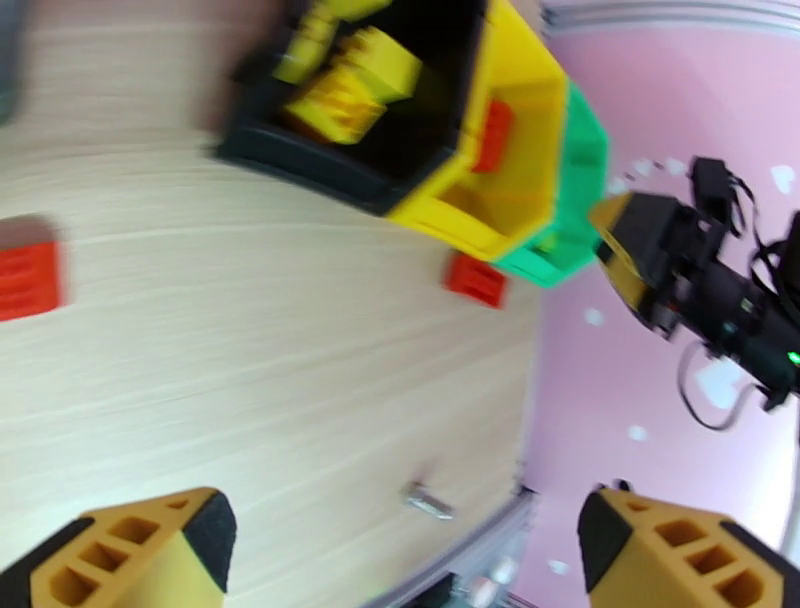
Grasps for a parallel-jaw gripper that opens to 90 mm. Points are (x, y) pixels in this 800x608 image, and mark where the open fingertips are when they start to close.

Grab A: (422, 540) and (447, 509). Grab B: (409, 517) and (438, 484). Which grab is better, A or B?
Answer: B

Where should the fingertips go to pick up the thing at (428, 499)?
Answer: [[402, 519], [444, 482]]

